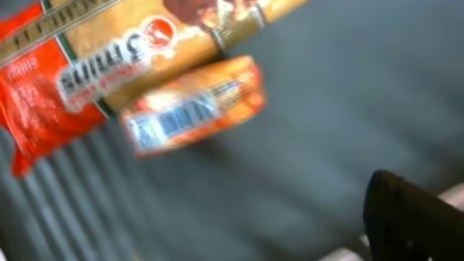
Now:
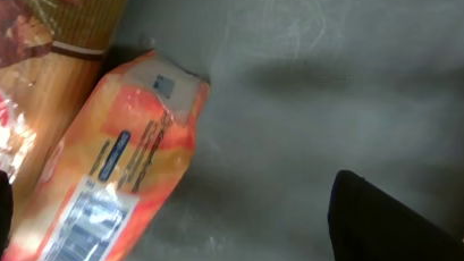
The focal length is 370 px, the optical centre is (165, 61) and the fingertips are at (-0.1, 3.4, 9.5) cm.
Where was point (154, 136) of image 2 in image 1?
[246, 92]
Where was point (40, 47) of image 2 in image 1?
[207, 27]
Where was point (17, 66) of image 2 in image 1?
[191, 27]
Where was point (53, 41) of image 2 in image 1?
[214, 29]
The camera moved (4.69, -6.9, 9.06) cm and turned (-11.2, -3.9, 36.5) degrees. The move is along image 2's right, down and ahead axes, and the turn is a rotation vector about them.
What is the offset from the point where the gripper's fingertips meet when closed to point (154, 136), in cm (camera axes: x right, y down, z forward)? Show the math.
Match in image 1: (246, 92)
Lens distortion: small
With the camera's turn undone = (246, 92) rotated by (11.2, 3.9, -36.5) degrees = (253, -40)
Parallax in y = -40 - 136 = -176 px
Pixels from centre = -40 - 61 = -101 px
Depth = (focal length × move down - pixels from centre × move ahead) / parallax = (370 × (-6.9) - (-101) × 9.06) / (-176) = (-2553 - (-915.06)) / (-176) = -1637.94 / (-176) = 9.3 cm
Right of the camera = (x - centre x) × depth / focal length = (154 - 165) × 9.3 / 370 = -0.3 cm
Down from the camera = (y - centre y) × depth / focal length = (136 - 61) × 9.3 / 370 = 1.9 cm
Offset = (right, down, depth) - fingertips = (-0.3, 1.9, 9.3) - (-0.1, 3.4, 9.5) = (-0.2, -1.5, -0.2) cm
Would closing now pinch that exact spot? maybe
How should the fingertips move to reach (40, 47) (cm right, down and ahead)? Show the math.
Match in image 1: (207, 27)
Lens distortion: small
With the camera's turn undone = (207, 27) rotated by (11.2, 3.9, -36.5) degrees = (180, -72)
Parallax in x = 180 - 40 = 140 px
Pixels from centre = 180 - 165 = 15 px
Depth = (focal length × move right - pixels from centre × move ahead) / parallax = (370 × 4.69 - 15 × 9.06) / 140 = (1735.3 - 135.9) / 140 = 1599.4 / 140 = 11.4 cm
Right of the camera = (x - centre x) × depth / focal length = (40 - 165) × 11.4 / 370 = -3.9 cm
Down from the camera = (y - centre y) × depth / focal length = (47 - 61) × 11.4 / 370 = -0.4 cm
Offset = (right, down, depth) - fingertips = (-3.9, -0.4, 11.4) - (-0.1, 3.4, 9.5) = (-3.8, -3.8, 1.9) cm
Would closing now pinch that exact spot? no
